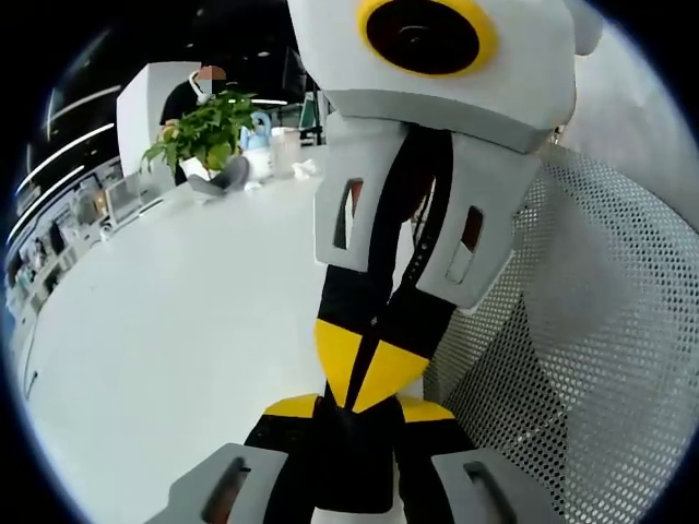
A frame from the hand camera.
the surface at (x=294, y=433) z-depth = 6.5 centimeters.
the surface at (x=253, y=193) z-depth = 46.5 centimeters.
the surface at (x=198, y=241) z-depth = 29.8 centimeters.
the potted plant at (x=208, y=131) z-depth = 40.4 centimeters.
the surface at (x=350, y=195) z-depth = 8.2 centimeters.
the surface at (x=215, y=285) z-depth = 21.3 centimeters.
